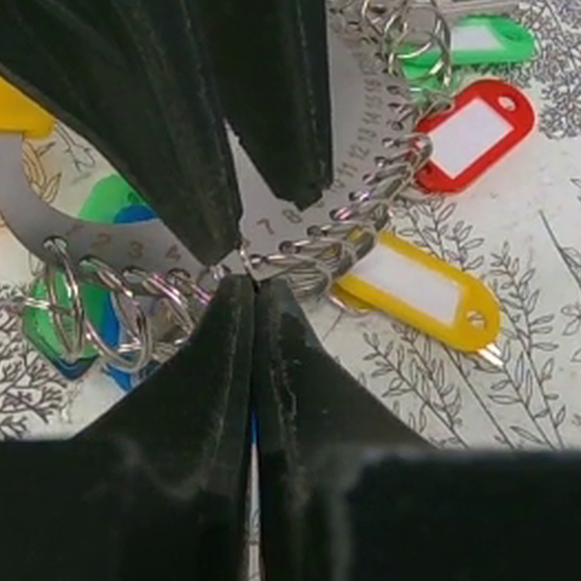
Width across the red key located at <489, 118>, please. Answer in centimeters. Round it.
2 cm
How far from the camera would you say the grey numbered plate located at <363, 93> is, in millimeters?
I'd say 221 mm.
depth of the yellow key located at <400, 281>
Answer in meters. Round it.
Roughly 0.21 m from the viewpoint.
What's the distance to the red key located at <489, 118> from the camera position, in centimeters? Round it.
25 cm, roughly.
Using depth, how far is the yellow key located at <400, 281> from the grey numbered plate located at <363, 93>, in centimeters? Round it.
Approximately 5 cm.
